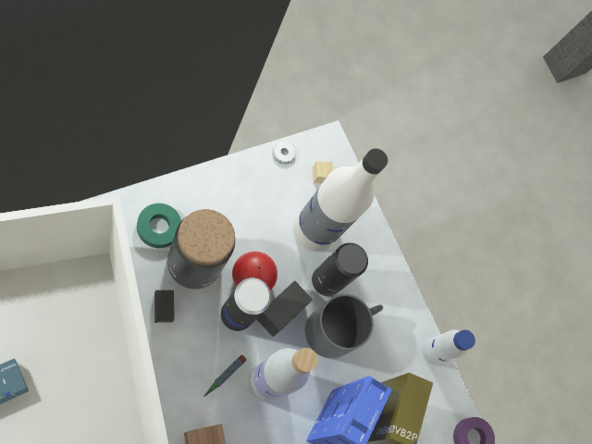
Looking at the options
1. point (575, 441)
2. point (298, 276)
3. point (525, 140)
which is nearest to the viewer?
point (298, 276)

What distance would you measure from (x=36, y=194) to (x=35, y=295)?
2.237 feet

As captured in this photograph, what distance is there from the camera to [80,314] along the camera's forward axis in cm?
110.8

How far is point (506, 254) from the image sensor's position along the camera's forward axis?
2428 millimetres

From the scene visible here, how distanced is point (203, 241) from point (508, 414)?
1537 mm

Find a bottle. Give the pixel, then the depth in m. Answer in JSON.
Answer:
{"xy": [339, 203], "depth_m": 1.057}

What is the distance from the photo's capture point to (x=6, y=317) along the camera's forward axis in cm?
108.0

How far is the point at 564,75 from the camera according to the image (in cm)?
266.6

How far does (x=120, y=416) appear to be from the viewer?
1.08 metres

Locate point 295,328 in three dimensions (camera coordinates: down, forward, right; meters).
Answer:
(0.171, 1.187, -0.001)

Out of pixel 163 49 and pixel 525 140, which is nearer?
pixel 163 49

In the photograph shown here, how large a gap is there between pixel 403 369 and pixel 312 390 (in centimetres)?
16.0

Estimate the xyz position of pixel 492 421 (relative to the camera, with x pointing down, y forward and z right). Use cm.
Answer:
(59.8, 222.9, 59.0)

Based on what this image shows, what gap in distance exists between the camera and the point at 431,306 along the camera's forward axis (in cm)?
230.1

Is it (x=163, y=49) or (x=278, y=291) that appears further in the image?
(x=163, y=49)

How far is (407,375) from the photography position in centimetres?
102.8

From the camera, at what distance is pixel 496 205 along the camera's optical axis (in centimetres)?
248.0

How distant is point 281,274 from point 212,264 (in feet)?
0.63

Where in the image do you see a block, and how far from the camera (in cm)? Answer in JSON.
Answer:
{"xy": [164, 306], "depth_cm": 112.4}
